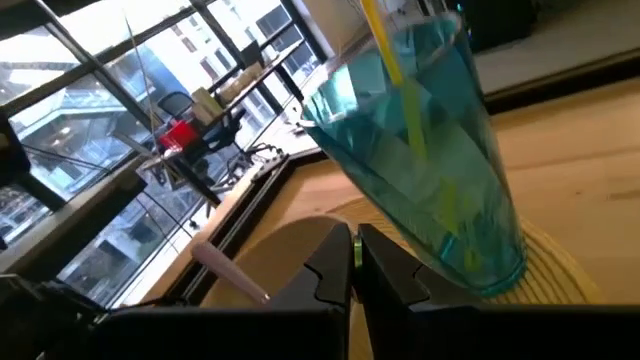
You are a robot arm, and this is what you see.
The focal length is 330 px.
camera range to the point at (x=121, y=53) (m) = 3.1
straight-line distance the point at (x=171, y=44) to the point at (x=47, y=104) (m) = 1.3
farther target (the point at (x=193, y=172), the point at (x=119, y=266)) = point at (x=119, y=266)
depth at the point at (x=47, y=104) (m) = 2.7
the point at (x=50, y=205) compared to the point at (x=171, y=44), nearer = point at (x=50, y=205)
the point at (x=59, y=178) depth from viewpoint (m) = 2.7
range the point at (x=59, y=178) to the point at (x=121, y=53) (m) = 1.3
